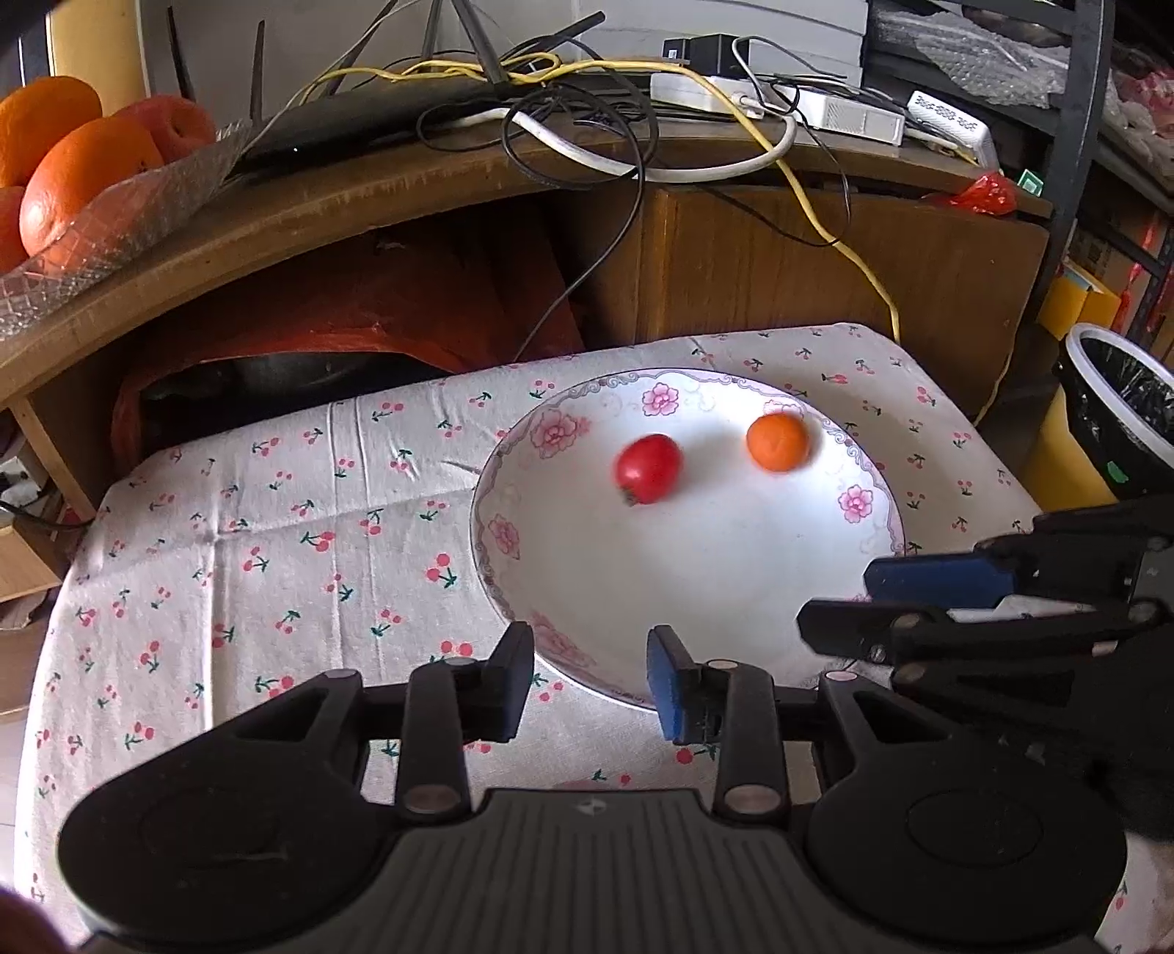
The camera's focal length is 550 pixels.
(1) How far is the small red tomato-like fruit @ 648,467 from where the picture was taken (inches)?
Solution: Approximately 9.7 inches.
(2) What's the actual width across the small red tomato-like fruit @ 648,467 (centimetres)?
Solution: roughly 3.4 centimetres
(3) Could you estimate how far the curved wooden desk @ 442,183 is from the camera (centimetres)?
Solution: It's 21.7 centimetres away.
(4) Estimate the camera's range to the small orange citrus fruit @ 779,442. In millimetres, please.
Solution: 249 millimetres, roughly.
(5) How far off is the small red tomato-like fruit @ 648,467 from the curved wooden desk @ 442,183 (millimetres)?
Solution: Just about 167 millimetres.
